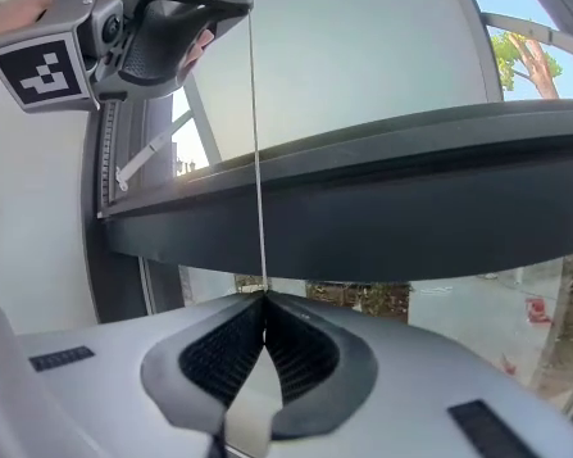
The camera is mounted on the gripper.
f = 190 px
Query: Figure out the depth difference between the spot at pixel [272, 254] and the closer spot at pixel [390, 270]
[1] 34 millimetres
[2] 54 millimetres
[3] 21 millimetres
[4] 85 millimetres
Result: 1
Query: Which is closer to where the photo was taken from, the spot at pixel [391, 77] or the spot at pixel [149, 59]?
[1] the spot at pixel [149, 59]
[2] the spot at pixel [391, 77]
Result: 1
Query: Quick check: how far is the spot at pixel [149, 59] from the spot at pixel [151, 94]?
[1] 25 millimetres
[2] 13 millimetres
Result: 1
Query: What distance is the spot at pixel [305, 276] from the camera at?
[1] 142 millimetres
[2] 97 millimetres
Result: 1
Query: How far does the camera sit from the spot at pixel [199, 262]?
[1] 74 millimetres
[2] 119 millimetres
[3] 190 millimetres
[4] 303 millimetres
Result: 3
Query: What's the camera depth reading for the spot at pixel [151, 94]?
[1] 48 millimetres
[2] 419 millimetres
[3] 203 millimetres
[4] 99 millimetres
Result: 4
